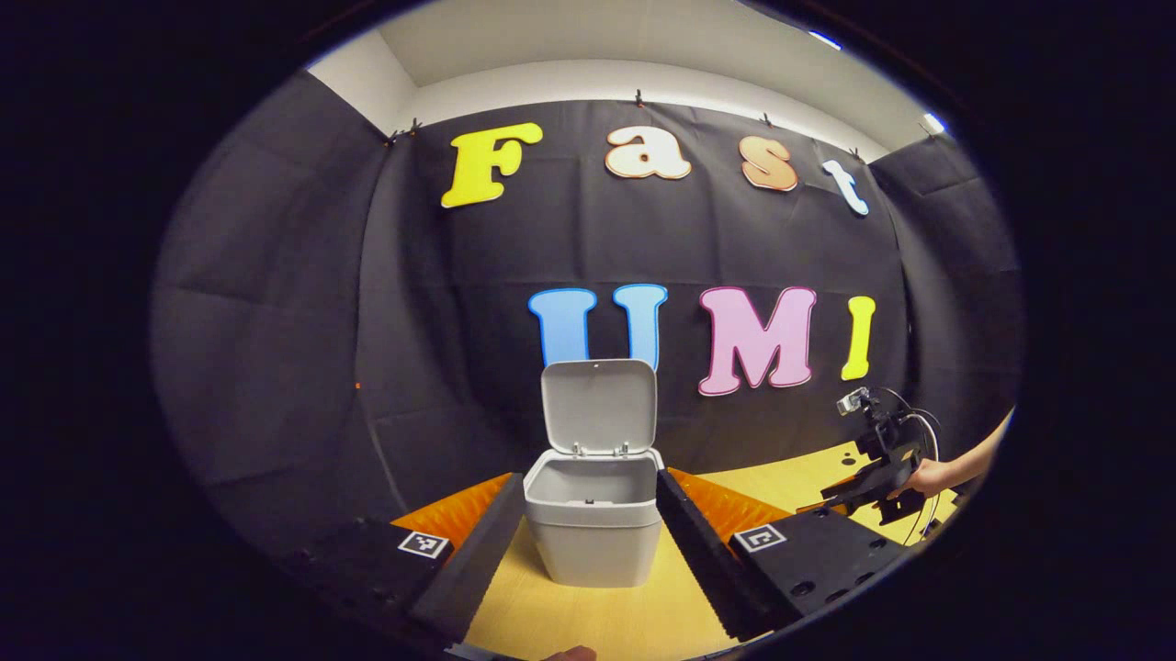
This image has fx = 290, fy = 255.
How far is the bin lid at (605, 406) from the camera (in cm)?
49.0
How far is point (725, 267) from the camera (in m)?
0.667
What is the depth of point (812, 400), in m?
0.679
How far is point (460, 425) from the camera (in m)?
0.737
